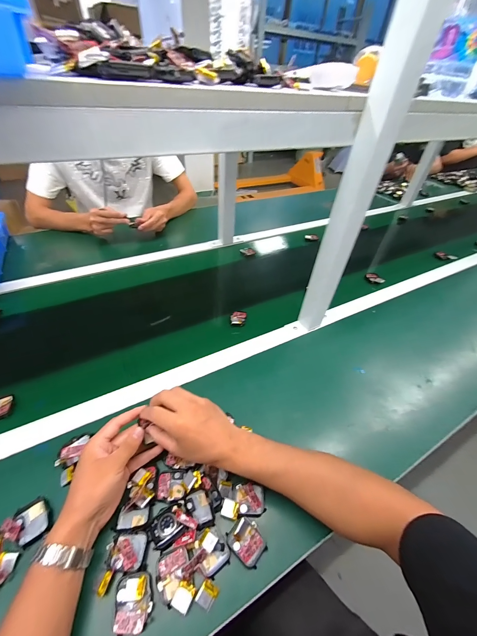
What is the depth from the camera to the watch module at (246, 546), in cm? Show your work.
Edges: (234, 525), (260, 556)
True size parallel to the image plane ≈ 5.2 cm
Size in pixels = √((260 − 234)² + (556 − 525)²) = 40 px
Focal length ≈ 260 px
Distance = focal length × true size ÷ size in pixels = 260 × 5.2 ÷ 40 = 33.8 cm
